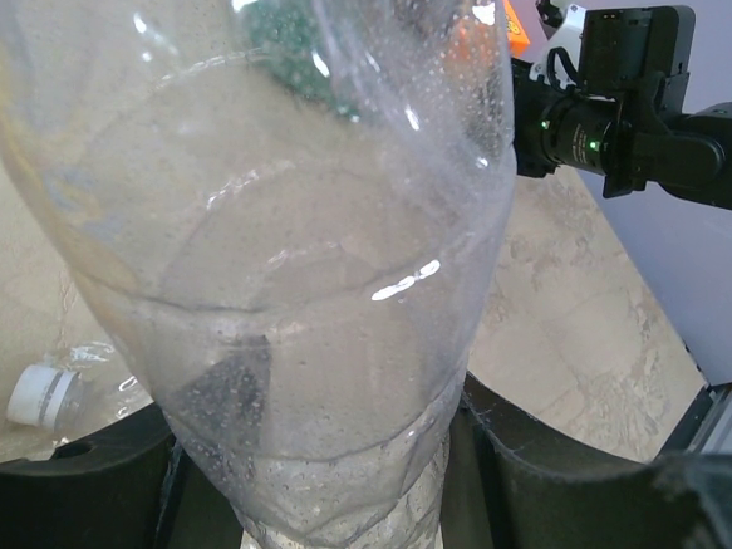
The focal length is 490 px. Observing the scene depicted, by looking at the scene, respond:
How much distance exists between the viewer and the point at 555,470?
0.061m

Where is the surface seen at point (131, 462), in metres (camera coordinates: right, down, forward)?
(-0.031, 0.025, 0.065)

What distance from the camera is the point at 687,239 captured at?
2.059 feet

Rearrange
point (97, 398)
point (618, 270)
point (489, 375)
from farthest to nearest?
point (618, 270) > point (489, 375) > point (97, 398)

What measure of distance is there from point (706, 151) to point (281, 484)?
0.357m

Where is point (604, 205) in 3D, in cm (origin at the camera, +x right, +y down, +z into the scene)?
(34.0, -9.8, 68.9)

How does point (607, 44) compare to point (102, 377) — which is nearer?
point (102, 377)

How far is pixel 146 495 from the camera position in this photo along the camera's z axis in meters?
0.065

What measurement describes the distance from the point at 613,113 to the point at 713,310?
0.429m

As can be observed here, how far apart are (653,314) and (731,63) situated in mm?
305

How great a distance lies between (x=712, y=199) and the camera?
0.322 meters

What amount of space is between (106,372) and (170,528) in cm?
27.2

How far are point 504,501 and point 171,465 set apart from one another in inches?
1.92

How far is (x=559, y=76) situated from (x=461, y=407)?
424 mm

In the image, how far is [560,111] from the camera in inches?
15.66

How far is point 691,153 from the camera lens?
1.044ft

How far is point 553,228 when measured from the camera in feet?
1.934

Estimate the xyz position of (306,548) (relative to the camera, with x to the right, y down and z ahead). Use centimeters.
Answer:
(-0.8, 3.5, 6.2)

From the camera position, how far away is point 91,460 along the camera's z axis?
0.217 feet

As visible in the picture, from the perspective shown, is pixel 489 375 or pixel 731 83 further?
pixel 731 83

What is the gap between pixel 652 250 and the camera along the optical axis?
2.178 feet

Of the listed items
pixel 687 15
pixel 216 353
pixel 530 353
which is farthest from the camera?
pixel 530 353
